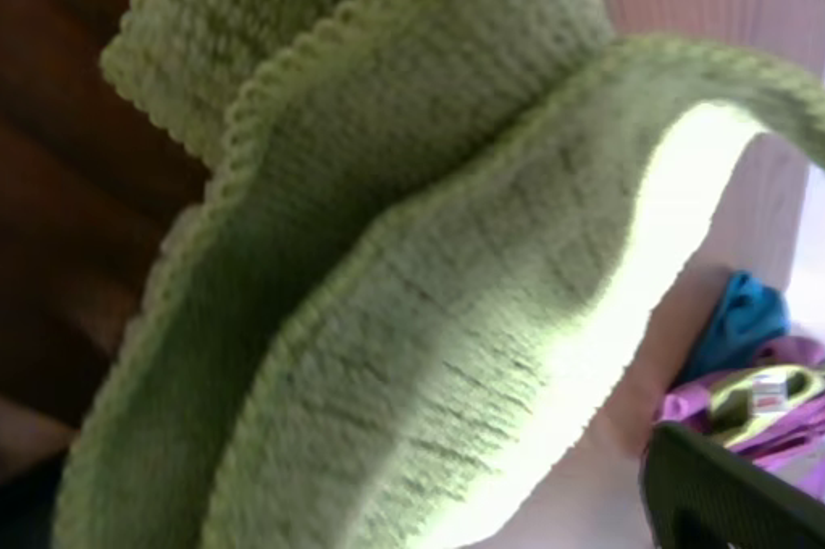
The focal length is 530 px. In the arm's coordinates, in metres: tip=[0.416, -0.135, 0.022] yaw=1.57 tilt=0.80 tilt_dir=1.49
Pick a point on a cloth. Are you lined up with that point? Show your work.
Cloth: pixel (314, 336)
Where the gripper would land if lowered vertically: (389, 444)
Offset right in the image ≈ -0.014 m
Offset up in the image ≈ 0.031 m
Image right, in the arm's axes = (cos(yaw), sin(yaw)) = (cos(1.57), sin(1.57)) = (0.001, 1.000)
Image up, in the arm's axes = (-sin(yaw), cos(yaw)) = (-1.000, 0.001)
Move = offset right × image right + offset up × image up = -0.014 × (0.001, 1.000) + 0.031 × (-1.000, 0.001) = (-0.031, -0.014) m
Target = tip + move = (0.416, -0.135) + (-0.031, -0.014) = (0.385, -0.149) m
Length of the move = √((-0.031)² + (-0.014)²) = 0.034 m
Lined up (within 0.02 m)? 0.034 ≥ 0.02, so no
